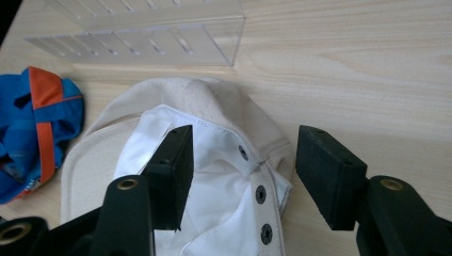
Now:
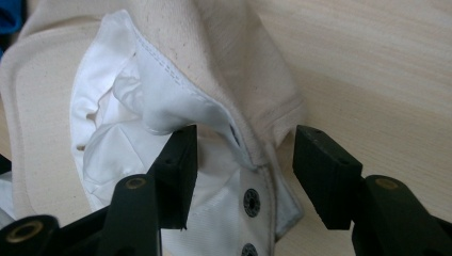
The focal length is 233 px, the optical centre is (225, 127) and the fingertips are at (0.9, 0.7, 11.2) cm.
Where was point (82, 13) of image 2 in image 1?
[130, 112]
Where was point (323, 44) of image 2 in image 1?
[295, 105]
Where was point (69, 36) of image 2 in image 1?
[118, 130]
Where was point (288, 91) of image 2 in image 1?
[276, 135]
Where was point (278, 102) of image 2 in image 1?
[270, 142]
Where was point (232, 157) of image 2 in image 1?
[243, 180]
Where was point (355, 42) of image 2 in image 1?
[316, 100]
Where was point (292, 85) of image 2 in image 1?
[279, 132]
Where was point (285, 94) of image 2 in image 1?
[274, 137]
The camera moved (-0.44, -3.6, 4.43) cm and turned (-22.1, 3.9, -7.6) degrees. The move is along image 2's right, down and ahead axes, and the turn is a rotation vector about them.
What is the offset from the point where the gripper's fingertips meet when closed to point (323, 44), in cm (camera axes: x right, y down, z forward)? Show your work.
Same point in image 1: (295, 105)
Lens distortion: small
Without the rotation = (295, 105) rotated by (22.1, -3.9, 7.6) degrees = (294, 17)
Parallax in x = 294 - 323 = -29 px
Pixels from centre = 294 - 225 = 69 px
Depth = (focal length * move right - pixels from centre * move ahead) / parallax = (233 * (-0.44) - 69 * 4.43) / (-29) = (-102.52 - 305.67) / (-29) = -408.19 / (-29) = 14.1 cm
Right of the camera = (x - centre x) * depth / focal length = (323 - 225) * 14.1 / 233 = 5.9 cm
Down from the camera = (y - centre y) * depth / focal length = (44 - 127) * 14.1 / 233 = -5.0 cm
From the fingertips = (right, down, depth) - fingertips = (5.9, -5.0, 14.1) - (0.9, 0.7, 11.2) = (5.0, -5.7, 2.9) cm
Between the fingers? no
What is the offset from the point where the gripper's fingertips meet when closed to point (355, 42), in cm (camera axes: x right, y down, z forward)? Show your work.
Same point in image 1: (316, 100)
Lens distortion: small
Without the rotation = (316, 100) rotated by (22.1, -3.9, 7.6) degrees = (317, 15)
Parallax in x = 317 - 355 = -38 px
Pixels from centre = 317 - 225 = 92 px
Depth = (focal length * move right - pixels from centre * move ahead) / parallax = (233 * (-0.44) - 92 * 4.43) / (-38) = (-102.52 - 407.56) / (-38) = -510.08 / (-38) = 13.4 cm
Right of the camera ≈ 7.6 cm
Down from the camera ≈ -5.0 cm
From the fingertips = (right, down, depth) - fingertips = (7.6, -5.0, 13.4) - (0.9, 0.7, 11.2) = (6.7, -5.7, 2.2) cm
Between the fingers? no
